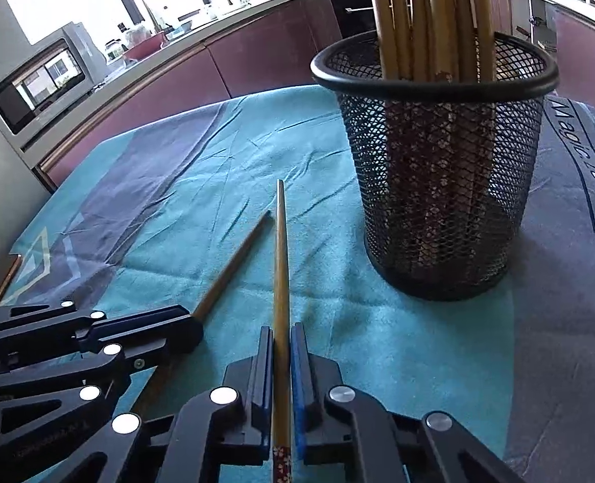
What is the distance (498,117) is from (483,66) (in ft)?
0.169

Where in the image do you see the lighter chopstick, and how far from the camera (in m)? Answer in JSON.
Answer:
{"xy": [280, 258], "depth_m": 0.150}

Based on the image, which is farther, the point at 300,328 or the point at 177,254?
the point at 177,254

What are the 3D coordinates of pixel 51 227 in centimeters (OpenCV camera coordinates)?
(-32.3, -2.4, 32.1)

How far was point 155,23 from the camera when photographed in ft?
3.943

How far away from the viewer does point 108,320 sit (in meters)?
0.128

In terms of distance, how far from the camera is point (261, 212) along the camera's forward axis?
0.203 metres

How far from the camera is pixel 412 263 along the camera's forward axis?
0.413 feet

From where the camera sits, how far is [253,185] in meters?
0.225

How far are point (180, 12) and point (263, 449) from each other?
2008 mm

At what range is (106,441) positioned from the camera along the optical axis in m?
0.052

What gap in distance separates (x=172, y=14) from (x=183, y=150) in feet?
5.260

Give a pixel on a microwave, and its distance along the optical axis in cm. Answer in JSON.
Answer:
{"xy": [44, 84], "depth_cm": 58.3}

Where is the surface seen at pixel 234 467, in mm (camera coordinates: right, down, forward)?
(-24, 92, 102)

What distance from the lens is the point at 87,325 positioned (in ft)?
0.410

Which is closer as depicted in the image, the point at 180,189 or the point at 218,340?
the point at 218,340

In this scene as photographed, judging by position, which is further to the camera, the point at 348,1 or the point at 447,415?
the point at 348,1

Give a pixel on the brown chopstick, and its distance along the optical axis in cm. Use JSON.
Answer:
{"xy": [236, 258], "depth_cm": 17.8}

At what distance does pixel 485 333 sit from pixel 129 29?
1.686 metres

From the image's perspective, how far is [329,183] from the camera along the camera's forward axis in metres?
0.203

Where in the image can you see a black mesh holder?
[440,171]
